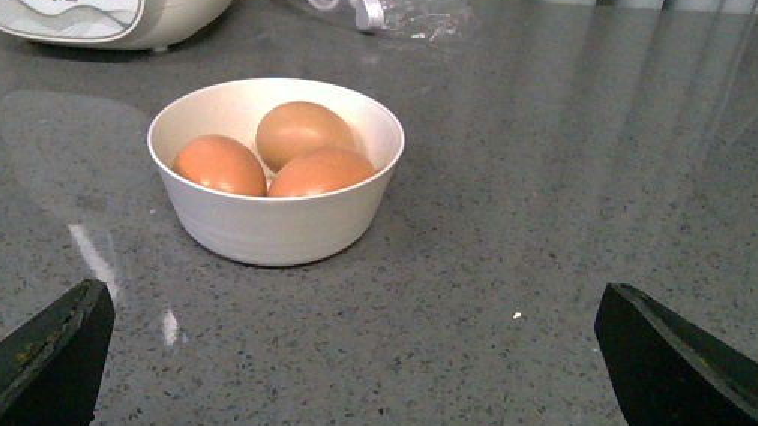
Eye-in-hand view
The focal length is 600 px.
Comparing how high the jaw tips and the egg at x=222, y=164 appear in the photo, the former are lower.
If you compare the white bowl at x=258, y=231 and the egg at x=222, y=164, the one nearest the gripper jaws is the white bowl.
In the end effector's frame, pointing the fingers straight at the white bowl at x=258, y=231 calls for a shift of 2.3 cm to the left and 7.8 cm down.
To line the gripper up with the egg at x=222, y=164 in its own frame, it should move 4.1 cm to the left and 6.3 cm down.
